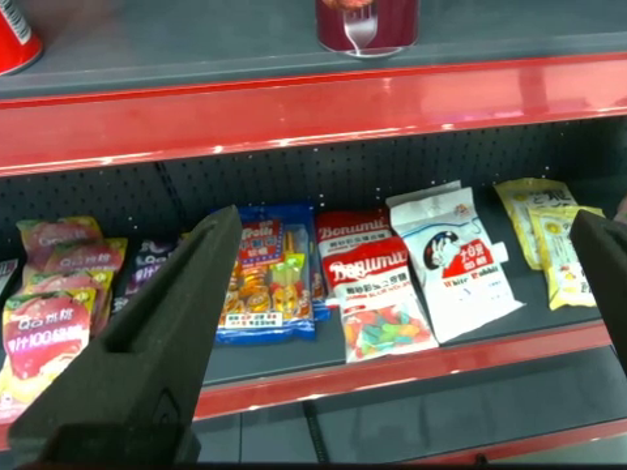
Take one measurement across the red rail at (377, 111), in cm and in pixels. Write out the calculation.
Physical size ≈ 3.9 cm
Opposite edges: (374, 71), (379, 137)
Size in the image = √((379 − 374)² + (137 − 71)²) = 66 px
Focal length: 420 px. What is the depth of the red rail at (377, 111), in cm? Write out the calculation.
Distance = focal length × physical size ÷ size in the image = 420 × 3.9 ÷ 66 = 24.8 cm
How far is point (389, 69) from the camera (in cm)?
25.0
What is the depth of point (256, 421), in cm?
89.0
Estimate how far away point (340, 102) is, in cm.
25.3
